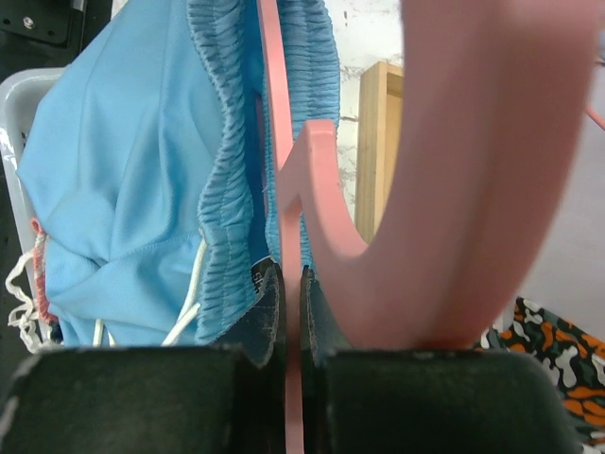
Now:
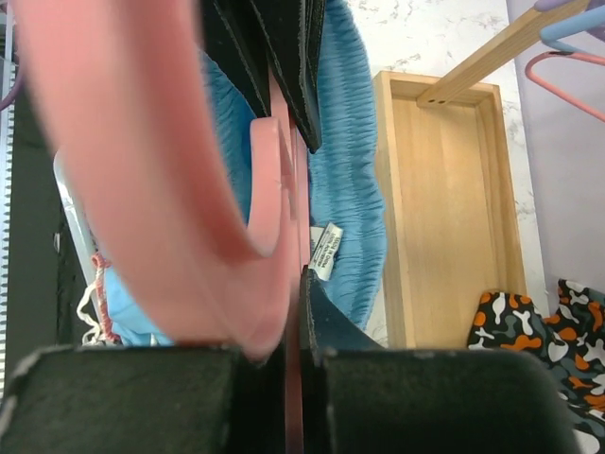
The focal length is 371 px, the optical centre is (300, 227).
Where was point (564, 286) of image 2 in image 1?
[521, 304]
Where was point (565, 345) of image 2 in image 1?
hidden
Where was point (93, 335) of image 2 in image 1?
[23, 312]
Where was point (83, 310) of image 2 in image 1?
[14, 282]
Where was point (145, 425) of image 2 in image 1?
on the gripper
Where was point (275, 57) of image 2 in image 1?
moved
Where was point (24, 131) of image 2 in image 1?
out of view
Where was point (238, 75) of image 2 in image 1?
moved
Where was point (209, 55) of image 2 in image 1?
out of view
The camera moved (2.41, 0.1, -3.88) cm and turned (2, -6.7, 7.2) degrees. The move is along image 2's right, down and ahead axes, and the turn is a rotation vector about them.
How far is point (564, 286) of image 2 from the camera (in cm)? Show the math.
Match in image 1: (521, 304)
Lens distortion: small
Corrected for the turn = (521, 304) rotated by (-2, 6.7, -7.2) degrees = (596, 291)
Disparity in x = 596 - 564 = 32 px
Pixels from centre = 596 - 300 = 296 px
Depth = (focal length * move right - pixels from centre * move ahead) / disparity = (371 * 2.41 - 296 * (-3.88)) / 32 = (894.11 - (-1148.48)) / 32 = 2042.59 / 32 = 63.8 cm
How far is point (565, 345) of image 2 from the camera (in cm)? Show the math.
Match in image 1: hidden, so can't triangulate
Depth ≈ 60.7 cm
